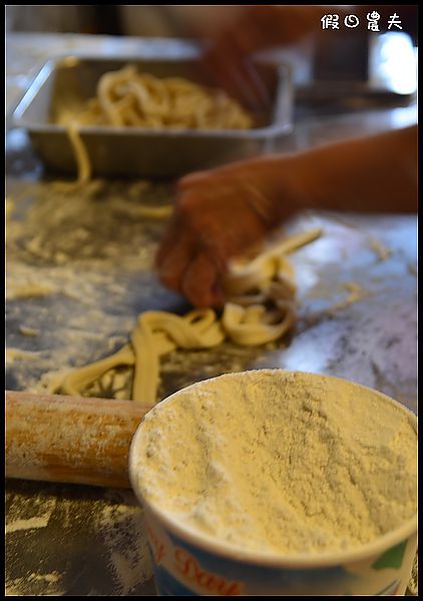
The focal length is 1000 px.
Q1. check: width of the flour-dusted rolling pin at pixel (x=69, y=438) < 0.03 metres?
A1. no

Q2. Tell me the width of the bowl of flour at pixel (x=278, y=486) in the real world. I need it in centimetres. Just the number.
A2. 14.1

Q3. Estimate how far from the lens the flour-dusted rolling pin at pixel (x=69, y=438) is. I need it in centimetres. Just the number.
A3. 58.6

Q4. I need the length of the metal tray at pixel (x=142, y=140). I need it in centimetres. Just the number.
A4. 26.6

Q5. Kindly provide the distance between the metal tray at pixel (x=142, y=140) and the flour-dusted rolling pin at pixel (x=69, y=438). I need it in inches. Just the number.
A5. 16.5

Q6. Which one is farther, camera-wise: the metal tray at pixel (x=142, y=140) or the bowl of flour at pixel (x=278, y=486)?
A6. metal tray

